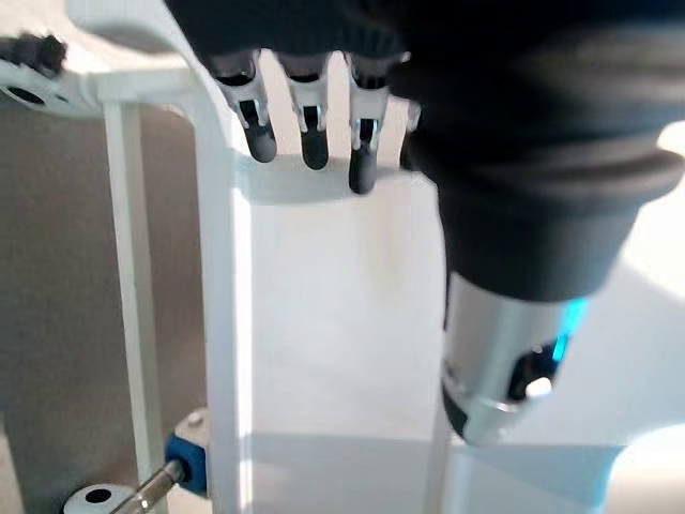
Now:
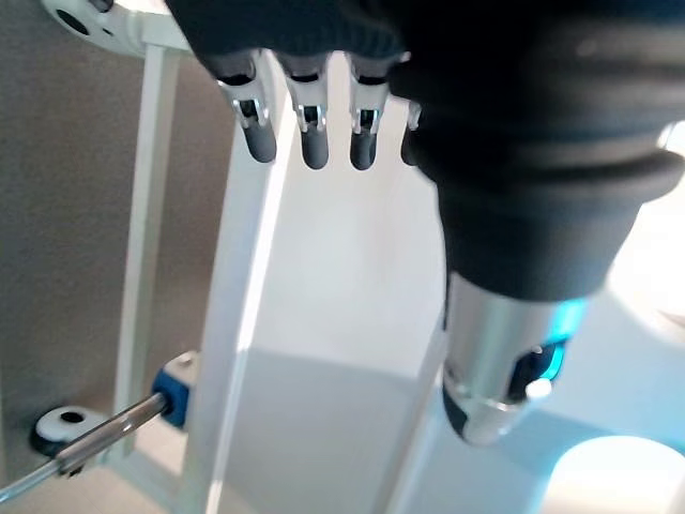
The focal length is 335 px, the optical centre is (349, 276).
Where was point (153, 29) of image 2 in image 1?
[107, 86]
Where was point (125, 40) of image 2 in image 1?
[81, 102]
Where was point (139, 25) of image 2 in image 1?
[93, 85]
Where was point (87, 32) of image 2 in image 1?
[42, 103]
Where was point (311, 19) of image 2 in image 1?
on the gripper
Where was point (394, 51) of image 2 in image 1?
on the gripper
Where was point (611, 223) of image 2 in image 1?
on the gripper
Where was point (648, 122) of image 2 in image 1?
on the gripper
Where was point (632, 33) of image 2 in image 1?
on the gripper
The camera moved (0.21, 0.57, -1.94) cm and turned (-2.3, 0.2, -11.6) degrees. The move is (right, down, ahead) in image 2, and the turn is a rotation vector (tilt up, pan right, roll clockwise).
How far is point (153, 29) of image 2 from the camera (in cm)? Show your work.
Match in image 1: (107, 86)
Lens distortion: small
Corrected for the turn = (107, 86) rotated by (2.3, -0.2, 11.6) degrees = (144, 21)
Parallax in x = 144 - 153 = -9 px, too small to triangulate
Depth by eye ≈ 35.1 cm
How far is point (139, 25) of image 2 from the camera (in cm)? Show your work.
Match in image 1: (93, 85)
Lens distortion: small
Corrected for the turn = (93, 85) rotated by (2.3, -0.2, 11.6) degrees = (130, 17)
Parallax in x = 130 - 139 = -9 px, too small to triangulate
Depth by eye ≈ 35.2 cm
